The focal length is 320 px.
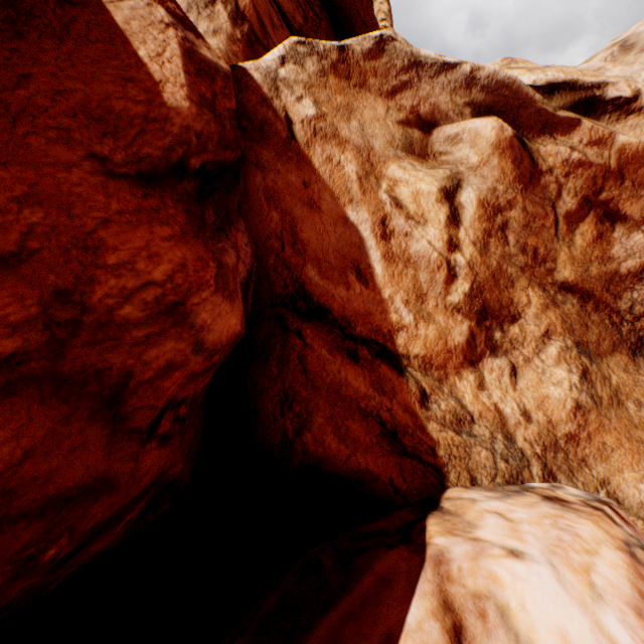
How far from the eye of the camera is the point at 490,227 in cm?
638

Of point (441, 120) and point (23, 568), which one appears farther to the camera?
point (441, 120)

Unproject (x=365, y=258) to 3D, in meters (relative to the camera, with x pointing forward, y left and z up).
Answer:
(6.05, -0.82, 1.20)

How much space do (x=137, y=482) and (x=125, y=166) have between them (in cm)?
293

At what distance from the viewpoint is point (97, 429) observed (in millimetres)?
2635

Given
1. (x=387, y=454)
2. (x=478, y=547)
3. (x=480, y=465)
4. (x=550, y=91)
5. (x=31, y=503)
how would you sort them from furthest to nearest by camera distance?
(x=550, y=91) > (x=480, y=465) > (x=387, y=454) > (x=478, y=547) > (x=31, y=503)

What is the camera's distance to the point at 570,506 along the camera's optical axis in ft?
17.4

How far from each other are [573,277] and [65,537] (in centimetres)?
902

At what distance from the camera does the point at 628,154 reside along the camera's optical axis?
21.4ft

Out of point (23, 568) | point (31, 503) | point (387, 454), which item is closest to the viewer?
point (31, 503)

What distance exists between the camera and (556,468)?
20.5ft

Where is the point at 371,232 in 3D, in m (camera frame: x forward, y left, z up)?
(6.06, -0.94, 1.68)

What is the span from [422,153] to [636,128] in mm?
4251

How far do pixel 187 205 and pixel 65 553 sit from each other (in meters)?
3.30

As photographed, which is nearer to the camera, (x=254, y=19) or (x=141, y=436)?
(x=141, y=436)

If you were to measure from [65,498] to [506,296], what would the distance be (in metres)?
7.21

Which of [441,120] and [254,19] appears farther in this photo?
[254,19]

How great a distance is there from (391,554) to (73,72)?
5748 mm

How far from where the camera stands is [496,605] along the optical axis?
10.7 feet

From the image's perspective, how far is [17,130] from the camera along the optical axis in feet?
7.60

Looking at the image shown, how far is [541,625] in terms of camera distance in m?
3.17

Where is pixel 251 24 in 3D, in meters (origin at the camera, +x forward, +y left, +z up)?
(7.77, 1.71, 7.17)

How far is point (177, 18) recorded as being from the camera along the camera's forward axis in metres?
3.22
